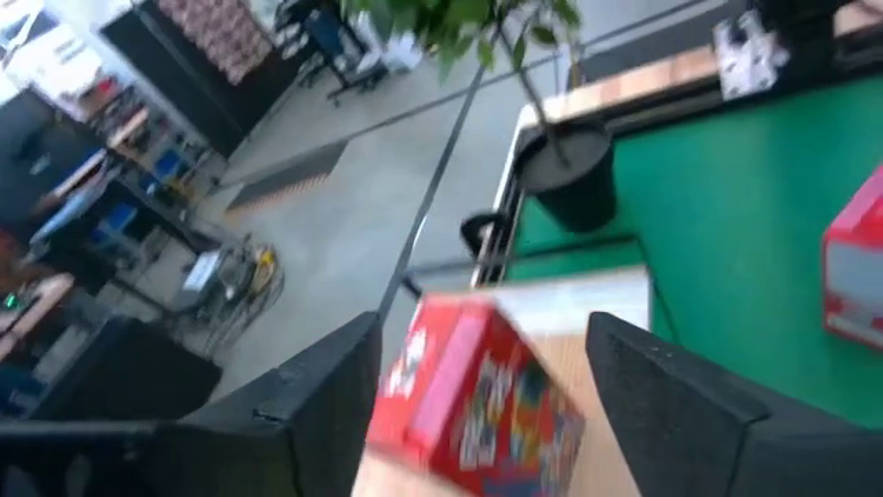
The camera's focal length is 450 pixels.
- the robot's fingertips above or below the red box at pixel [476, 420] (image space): above
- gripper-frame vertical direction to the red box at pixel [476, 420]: down
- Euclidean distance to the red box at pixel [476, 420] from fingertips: 8.7 centimeters
